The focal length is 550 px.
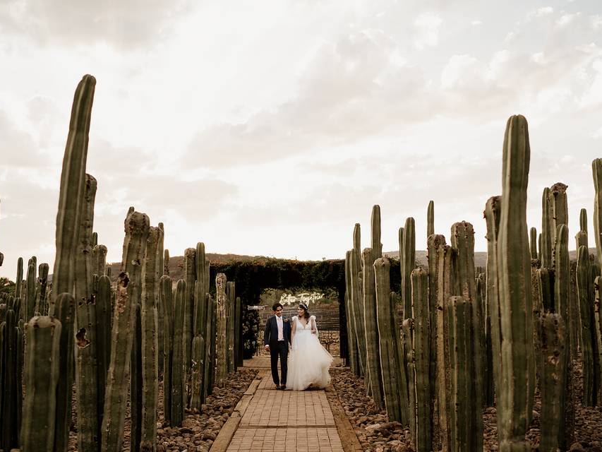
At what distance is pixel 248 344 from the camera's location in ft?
48.6

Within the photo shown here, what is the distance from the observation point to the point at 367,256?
6.80m

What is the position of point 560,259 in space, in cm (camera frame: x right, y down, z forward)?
(221, 29, 467)

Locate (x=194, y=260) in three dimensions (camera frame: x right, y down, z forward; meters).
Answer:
(-1.43, 0.46, 7.47)

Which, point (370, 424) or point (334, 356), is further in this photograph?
point (334, 356)

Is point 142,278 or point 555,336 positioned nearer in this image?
point 555,336

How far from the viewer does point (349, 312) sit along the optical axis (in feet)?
31.4

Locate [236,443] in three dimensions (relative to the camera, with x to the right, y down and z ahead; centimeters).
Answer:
(-66, 221, 565)

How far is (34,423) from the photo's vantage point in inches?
115

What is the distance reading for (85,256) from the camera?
382 centimetres

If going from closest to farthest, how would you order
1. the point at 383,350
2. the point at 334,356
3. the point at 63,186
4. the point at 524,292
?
the point at 524,292 < the point at 63,186 < the point at 383,350 < the point at 334,356

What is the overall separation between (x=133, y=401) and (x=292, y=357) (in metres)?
4.75

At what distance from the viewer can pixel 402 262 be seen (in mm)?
6379

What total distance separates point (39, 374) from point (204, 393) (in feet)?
16.4

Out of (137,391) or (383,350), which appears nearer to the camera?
(137,391)

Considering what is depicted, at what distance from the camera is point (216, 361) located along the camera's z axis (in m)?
9.56

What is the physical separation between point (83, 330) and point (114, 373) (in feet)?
1.23

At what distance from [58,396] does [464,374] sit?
269 centimetres

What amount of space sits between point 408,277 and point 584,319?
1810 millimetres

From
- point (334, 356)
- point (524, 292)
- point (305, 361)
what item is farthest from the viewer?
point (334, 356)

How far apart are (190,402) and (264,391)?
2112mm

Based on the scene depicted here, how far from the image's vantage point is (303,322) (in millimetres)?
9789

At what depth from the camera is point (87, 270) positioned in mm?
3807
